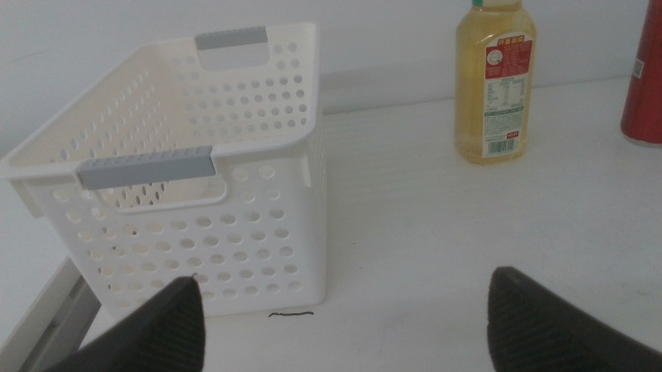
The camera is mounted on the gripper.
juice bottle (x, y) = (497,89)
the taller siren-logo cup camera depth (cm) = Not in frame.
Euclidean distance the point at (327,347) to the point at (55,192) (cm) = 18.7
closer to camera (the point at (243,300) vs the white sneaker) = Not in frame.
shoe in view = No.
